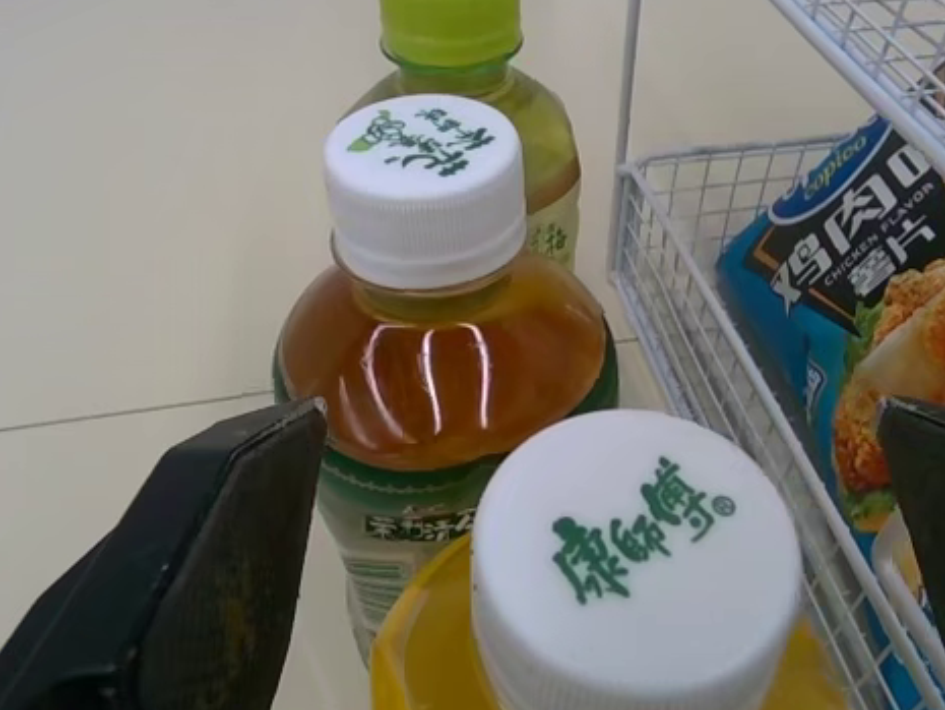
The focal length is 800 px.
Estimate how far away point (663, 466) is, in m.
0.08
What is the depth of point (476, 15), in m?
0.16
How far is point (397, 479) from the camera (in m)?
0.13
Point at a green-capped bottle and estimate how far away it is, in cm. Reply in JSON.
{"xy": [450, 1], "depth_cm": 15.7}
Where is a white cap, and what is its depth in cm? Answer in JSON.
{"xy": [641, 666], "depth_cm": 6.3}
